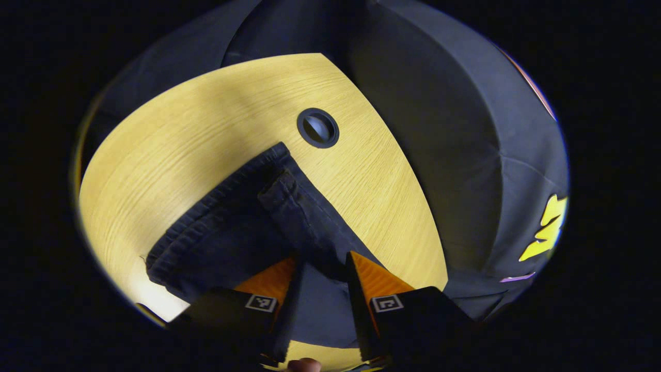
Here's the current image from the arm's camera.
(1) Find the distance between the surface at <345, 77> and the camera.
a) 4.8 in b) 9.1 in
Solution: b)
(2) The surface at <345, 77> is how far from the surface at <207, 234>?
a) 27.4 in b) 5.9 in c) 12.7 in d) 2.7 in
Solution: c)
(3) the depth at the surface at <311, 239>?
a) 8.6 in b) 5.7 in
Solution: b)
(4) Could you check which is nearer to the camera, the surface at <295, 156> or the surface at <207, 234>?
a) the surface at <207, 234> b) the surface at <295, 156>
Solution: a)
